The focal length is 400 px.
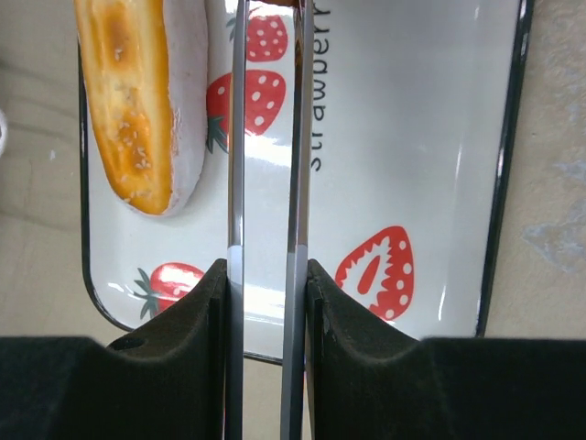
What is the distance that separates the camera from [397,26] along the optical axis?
21.8 centimetres

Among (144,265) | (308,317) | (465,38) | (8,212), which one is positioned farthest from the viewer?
(8,212)

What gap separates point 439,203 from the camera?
0.737 feet

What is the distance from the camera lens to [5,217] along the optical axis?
315 mm

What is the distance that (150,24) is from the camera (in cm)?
20.9

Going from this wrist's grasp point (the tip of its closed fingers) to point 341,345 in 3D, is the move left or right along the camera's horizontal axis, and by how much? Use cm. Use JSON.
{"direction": "right", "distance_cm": 1.8}

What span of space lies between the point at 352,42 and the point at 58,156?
0.755ft

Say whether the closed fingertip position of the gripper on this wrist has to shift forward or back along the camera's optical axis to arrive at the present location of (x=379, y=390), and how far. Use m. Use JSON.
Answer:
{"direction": "back", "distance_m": 0.100}

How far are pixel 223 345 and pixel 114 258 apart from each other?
0.22 m

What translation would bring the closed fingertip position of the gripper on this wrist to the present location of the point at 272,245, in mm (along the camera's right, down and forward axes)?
(-4, -2, 103)

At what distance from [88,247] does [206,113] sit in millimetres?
130

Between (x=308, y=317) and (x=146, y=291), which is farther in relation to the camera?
(x=146, y=291)

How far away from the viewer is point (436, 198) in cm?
22.5

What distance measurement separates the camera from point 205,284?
0.373 ft

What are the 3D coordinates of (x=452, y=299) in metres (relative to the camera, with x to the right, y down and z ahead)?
(0.090, 0.045, 0.229)

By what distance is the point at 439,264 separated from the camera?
0.23m

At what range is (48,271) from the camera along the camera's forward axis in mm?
311

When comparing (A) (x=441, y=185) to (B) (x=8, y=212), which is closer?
(A) (x=441, y=185)

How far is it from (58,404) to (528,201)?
236mm

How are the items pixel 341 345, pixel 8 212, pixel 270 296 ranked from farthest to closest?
pixel 8 212
pixel 270 296
pixel 341 345

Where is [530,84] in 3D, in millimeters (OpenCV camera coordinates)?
(122, -69, 209)

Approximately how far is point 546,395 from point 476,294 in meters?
0.21

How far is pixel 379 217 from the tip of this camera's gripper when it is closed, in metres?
0.10

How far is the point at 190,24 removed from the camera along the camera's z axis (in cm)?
22.1

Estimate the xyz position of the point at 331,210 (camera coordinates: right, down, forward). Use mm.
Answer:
(23, -6, 241)

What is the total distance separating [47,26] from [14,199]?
138 millimetres
